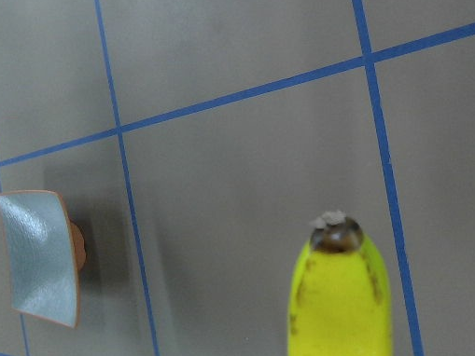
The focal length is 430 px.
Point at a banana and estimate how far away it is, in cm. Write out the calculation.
Location: (339, 302)
Edges: (290, 293), (389, 293)
Span in the image = 389 - 290 = 99 px
True span: about 3.1 cm
Depth = focal length * true span / span in the image = 430 * 3.1 / 99 = 13.5 cm
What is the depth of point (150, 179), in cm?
61.6
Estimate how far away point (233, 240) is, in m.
0.541
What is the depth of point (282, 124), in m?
0.488
